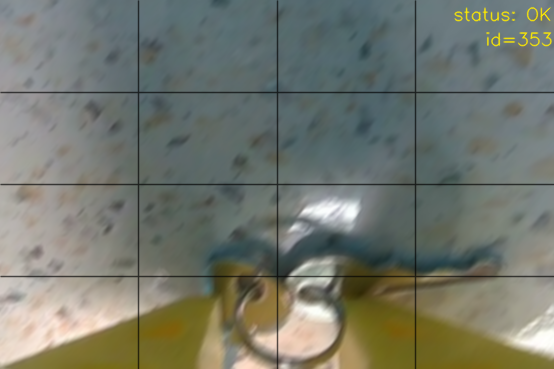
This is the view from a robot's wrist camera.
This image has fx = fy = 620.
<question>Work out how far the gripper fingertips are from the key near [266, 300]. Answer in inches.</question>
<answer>0.2 in</answer>
